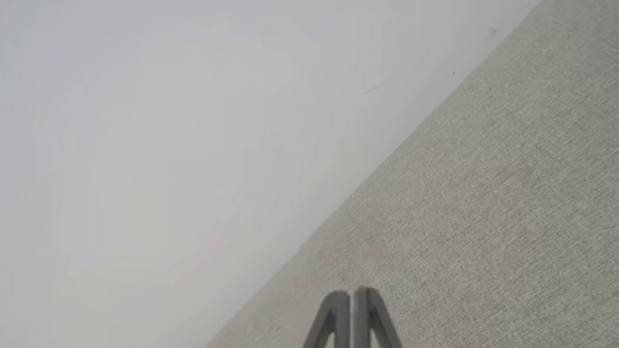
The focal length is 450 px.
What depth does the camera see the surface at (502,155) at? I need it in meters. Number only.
0.280

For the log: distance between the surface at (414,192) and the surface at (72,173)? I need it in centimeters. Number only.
47.3

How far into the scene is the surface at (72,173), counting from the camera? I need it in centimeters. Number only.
60.9

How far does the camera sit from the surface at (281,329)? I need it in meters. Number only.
0.365

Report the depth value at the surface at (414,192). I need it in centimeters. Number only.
33.7

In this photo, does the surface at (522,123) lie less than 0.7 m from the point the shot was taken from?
Yes

